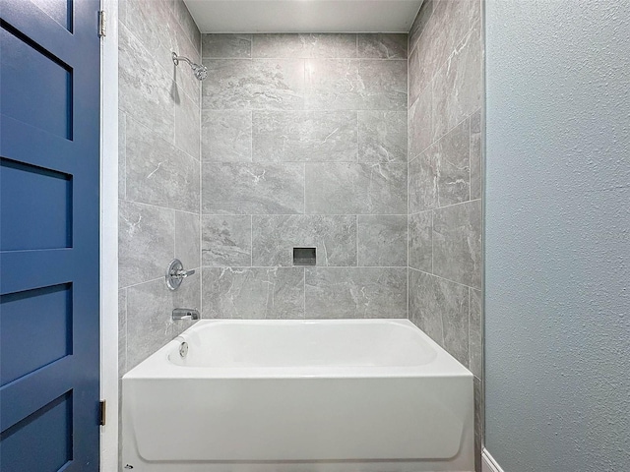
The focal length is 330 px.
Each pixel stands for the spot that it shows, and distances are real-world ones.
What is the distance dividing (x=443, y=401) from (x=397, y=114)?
1741 millimetres

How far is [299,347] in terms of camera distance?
7.13 ft

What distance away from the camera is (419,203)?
2010 mm

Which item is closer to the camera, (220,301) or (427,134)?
(427,134)

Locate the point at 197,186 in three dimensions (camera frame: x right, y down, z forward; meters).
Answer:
(-0.77, -0.32, 2.18)

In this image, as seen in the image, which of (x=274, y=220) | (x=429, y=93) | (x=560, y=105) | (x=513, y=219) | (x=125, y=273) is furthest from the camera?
(x=274, y=220)

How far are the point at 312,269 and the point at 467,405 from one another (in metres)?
1.20

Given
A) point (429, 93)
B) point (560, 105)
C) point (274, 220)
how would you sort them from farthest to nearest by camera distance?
point (274, 220)
point (429, 93)
point (560, 105)

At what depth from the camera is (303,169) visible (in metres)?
2.24

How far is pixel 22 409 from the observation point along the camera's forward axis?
2.98 ft

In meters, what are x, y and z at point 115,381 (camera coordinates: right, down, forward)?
(-0.77, 0.56, 1.29)

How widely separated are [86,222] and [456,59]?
65.2 inches

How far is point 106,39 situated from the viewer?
49.8 inches

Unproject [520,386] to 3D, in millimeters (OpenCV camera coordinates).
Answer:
(651, 480, 1061)

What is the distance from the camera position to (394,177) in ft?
7.40

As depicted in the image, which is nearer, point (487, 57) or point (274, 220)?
point (487, 57)

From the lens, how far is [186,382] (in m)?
1.31

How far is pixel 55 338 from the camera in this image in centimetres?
104

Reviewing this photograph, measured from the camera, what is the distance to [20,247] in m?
0.91

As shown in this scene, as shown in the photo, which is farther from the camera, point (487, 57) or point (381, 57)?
point (381, 57)

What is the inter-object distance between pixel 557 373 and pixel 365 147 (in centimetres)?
168

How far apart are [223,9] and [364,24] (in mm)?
883

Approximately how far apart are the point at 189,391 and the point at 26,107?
1.08 metres
